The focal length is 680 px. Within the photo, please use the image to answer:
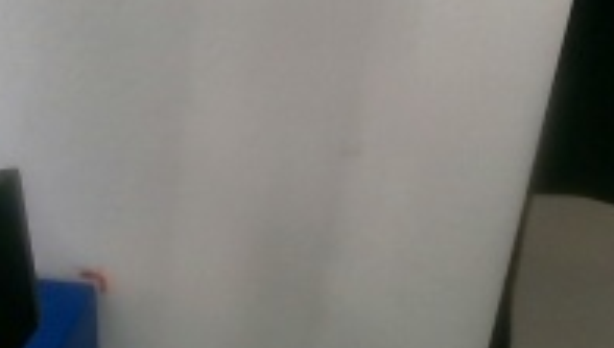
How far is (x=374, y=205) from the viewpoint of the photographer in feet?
0.759

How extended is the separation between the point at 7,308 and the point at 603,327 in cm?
105.1

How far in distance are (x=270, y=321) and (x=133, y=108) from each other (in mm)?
91

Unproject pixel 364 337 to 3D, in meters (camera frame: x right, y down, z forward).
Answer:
(0.021, 0.060, 0.251)

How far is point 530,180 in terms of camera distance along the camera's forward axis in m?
0.230

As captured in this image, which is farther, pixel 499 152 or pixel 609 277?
pixel 609 277

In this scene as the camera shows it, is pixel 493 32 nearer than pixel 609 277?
Yes

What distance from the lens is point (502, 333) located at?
10.00 inches

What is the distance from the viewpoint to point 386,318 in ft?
0.814

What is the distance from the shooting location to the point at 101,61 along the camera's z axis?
0.212 meters

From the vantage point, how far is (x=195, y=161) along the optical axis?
0.738 feet

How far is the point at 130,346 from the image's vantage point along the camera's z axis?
0.252 metres

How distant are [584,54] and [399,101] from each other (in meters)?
0.163

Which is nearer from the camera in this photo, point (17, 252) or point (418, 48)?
point (17, 252)

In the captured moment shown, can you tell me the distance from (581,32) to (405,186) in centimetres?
16.4

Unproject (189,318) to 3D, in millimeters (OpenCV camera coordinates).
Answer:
(-43, 52, 248)

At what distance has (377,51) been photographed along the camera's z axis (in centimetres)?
21.2

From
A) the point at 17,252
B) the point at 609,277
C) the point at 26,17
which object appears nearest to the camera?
the point at 17,252

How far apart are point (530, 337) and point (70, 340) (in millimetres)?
906

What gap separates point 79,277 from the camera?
9.49 inches

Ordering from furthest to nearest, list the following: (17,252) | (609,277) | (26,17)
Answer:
1. (609,277)
2. (26,17)
3. (17,252)

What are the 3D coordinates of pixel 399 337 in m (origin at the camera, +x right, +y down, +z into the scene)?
(0.034, 0.060, 0.251)
